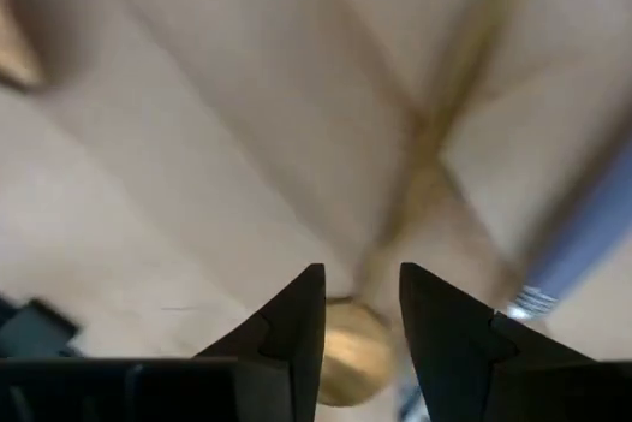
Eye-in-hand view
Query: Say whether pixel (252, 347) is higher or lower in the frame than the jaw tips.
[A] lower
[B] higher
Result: [A]
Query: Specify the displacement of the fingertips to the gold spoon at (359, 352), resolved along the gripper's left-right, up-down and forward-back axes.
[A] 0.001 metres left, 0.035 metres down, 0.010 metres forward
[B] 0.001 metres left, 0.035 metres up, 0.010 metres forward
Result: [A]
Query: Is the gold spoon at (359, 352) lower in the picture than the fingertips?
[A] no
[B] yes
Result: [B]
